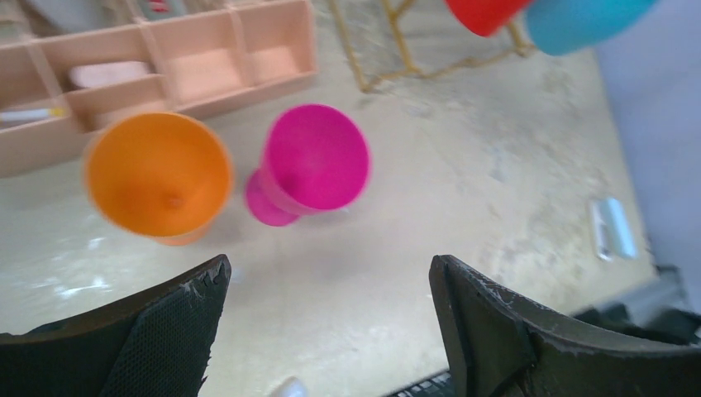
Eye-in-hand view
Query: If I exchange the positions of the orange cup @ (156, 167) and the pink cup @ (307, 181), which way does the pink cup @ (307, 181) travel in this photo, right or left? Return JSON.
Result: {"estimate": "left"}
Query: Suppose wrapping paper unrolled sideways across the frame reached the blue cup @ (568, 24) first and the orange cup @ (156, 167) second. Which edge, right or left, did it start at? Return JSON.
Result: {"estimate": "right"}
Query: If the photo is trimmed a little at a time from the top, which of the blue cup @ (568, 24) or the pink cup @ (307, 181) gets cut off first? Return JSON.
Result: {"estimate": "the blue cup"}
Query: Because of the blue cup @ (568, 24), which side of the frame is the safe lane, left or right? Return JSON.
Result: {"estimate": "left"}
